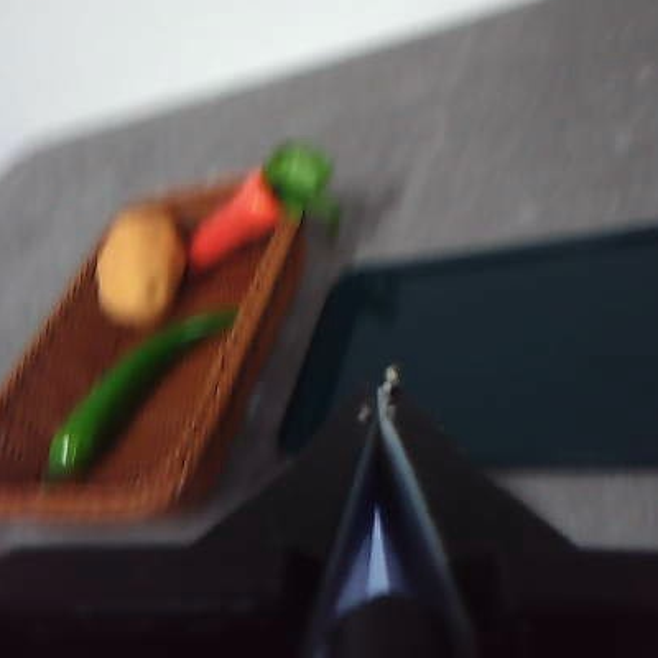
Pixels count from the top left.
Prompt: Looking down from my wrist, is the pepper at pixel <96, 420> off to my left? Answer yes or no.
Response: yes

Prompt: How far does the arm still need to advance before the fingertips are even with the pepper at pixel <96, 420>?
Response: 29.9 cm

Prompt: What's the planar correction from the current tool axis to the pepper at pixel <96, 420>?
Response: 18.3 cm to the left, then 19.9 cm down

